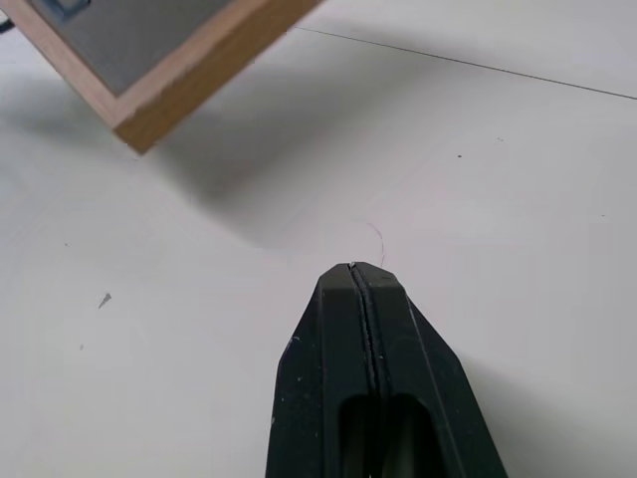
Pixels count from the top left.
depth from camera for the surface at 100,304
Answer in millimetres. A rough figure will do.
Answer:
159 millimeters
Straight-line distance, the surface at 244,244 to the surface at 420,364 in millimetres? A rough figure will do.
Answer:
112 millimeters
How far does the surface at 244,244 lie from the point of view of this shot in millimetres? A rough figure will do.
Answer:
162 millimeters
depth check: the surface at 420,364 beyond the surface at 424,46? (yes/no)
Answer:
No
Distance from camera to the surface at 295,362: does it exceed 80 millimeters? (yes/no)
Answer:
No
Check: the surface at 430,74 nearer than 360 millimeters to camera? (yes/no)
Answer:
Yes
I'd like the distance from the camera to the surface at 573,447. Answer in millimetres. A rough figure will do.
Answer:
96 millimeters
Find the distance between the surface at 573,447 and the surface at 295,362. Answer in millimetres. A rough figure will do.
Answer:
80 millimeters
